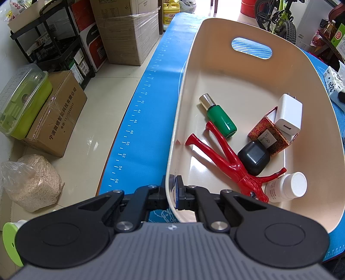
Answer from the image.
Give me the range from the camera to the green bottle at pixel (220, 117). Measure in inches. Approximately 8.9 in.
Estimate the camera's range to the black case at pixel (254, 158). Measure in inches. 7.9 in or so.
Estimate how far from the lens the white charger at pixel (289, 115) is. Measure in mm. Roughly 164 mm from the viewpoint.
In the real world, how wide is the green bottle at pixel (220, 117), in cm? Approximately 2.6 cm.
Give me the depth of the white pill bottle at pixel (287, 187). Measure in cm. It's roughly 14.8 cm from the lens.
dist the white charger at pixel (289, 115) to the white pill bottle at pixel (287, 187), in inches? It comes to 3.5 in.
